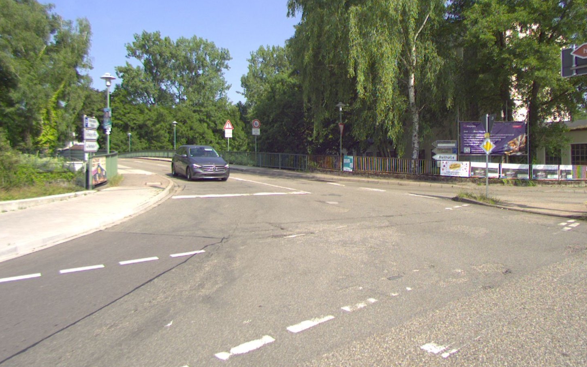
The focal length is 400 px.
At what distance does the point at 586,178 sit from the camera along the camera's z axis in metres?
24.2

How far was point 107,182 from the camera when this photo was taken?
14033 mm

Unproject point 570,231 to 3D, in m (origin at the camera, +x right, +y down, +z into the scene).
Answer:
(5.80, 0.97, 8.27)

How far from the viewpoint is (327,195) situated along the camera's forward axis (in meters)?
13.4

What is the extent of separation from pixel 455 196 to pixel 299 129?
22.7 metres

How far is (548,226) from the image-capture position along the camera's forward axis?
8.95 meters

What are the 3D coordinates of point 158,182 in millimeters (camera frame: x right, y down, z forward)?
(-5043, -57, 15304)

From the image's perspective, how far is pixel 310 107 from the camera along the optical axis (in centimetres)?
2790

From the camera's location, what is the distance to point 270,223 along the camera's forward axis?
8608 mm

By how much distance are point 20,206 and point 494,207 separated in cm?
1229

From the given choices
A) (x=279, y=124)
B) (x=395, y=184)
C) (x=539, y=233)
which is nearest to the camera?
(x=539, y=233)

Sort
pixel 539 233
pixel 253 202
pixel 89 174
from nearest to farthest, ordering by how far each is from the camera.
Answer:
1. pixel 539 233
2. pixel 253 202
3. pixel 89 174

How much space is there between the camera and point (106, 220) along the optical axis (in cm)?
834

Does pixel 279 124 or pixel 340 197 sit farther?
pixel 279 124

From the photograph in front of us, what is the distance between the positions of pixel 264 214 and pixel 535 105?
1928 cm

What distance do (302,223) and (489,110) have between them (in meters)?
25.2

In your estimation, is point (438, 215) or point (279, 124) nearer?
point (438, 215)

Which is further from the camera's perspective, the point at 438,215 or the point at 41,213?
the point at 438,215

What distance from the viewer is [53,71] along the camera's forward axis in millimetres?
36022

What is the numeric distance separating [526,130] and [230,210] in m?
17.5

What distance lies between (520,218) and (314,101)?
15.2 metres

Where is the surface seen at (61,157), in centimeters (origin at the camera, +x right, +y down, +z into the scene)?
(-1482, -161, 2627)

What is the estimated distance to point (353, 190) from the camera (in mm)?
14907
